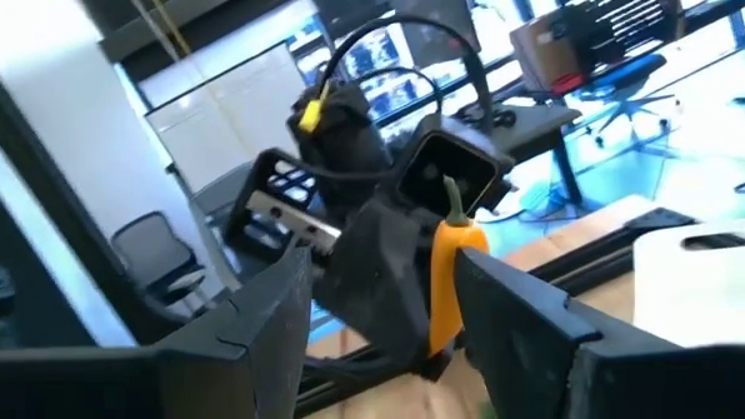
[request] For alignment with the green stalk located at (458, 219), is a left correction of the hand required? Reply YES or NO.
[reply] NO
[request] For alignment with the green stalk located at (458, 219), how much vertical motion in the tool frame does the gripper need, in cm?
[reply] It's 0.2cm up.
[request] how far in front of the tool tip is the green stalk located at (458, 219), along the approach
[cm]
[reply] Estimated 2.5cm.
